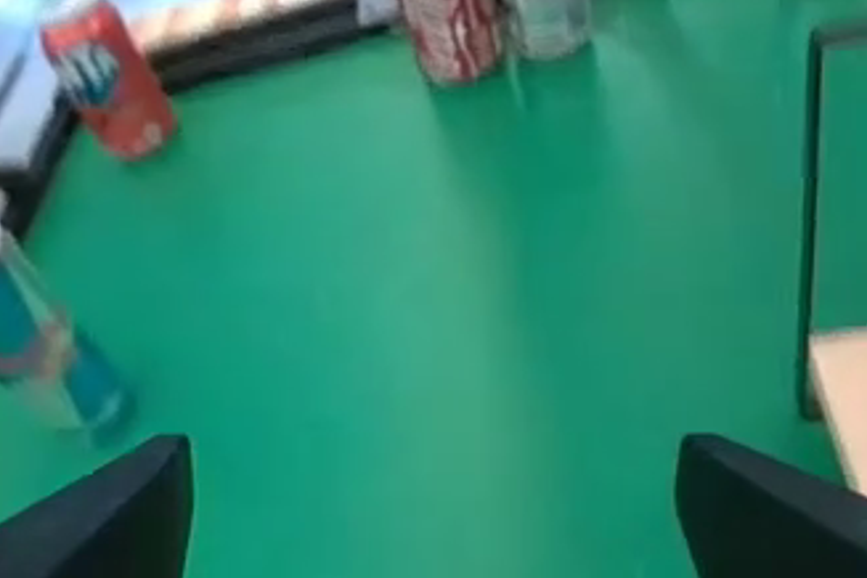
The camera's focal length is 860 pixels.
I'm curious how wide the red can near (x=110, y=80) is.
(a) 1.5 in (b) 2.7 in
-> b
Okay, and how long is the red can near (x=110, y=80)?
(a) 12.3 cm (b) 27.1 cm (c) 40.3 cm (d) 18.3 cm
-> a
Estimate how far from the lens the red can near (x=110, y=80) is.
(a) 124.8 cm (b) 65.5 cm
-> b
